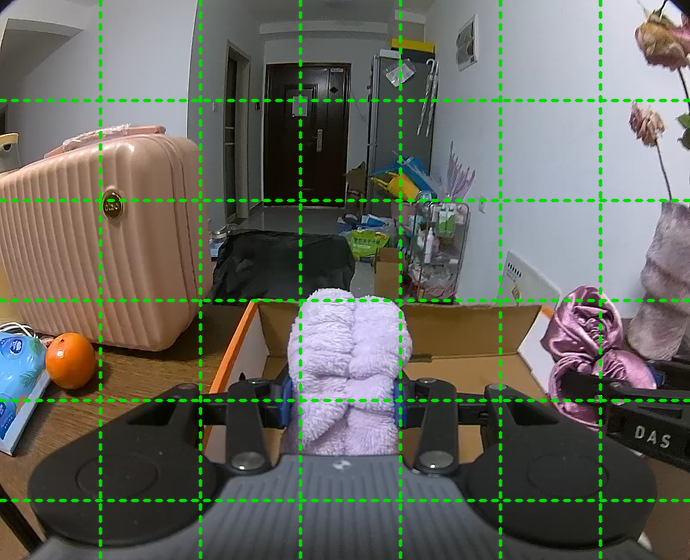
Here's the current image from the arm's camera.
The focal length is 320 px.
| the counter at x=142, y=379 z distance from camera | 0.29 meters |
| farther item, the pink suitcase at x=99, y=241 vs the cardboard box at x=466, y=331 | the cardboard box |
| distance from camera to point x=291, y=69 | 3.73 meters |
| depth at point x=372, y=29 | 3.25 meters |
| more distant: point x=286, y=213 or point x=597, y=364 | point x=286, y=213 |
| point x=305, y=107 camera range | 4.00 meters |
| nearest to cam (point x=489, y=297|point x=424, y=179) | point x=489, y=297 |
